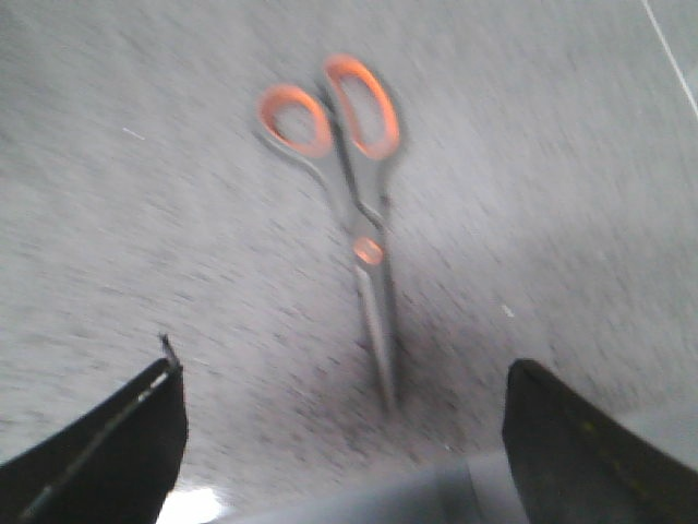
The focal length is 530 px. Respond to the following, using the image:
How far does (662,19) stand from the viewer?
1.167 feet

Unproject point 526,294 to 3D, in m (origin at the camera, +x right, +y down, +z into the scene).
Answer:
(0.091, 0.023, 0.281)

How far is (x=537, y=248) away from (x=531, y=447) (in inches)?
8.14

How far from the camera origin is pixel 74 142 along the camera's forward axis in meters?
0.28

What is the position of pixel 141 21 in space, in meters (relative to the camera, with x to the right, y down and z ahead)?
(-0.123, -0.132, 0.311)

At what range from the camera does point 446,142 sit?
12.05 inches

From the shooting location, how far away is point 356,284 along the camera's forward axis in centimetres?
27.3

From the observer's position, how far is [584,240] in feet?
0.97

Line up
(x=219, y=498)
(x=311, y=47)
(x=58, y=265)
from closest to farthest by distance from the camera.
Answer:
(x=219, y=498) < (x=58, y=265) < (x=311, y=47)

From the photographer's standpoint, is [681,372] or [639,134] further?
[639,134]

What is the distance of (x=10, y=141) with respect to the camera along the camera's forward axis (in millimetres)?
278

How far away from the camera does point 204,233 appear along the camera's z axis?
273mm

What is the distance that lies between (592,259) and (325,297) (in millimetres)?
147

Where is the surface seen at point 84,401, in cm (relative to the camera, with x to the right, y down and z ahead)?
(-12.1, 6.8, 24.2)

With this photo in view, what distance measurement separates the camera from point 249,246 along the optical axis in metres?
0.27

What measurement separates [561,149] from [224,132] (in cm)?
19.3

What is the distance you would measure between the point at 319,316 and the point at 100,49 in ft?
0.64

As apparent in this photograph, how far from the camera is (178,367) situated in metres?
0.24

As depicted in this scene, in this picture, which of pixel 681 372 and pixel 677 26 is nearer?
pixel 681 372

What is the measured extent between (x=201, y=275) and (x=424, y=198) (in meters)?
0.12

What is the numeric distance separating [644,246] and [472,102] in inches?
4.94

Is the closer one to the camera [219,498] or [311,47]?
[219,498]

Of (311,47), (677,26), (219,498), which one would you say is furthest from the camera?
(677,26)
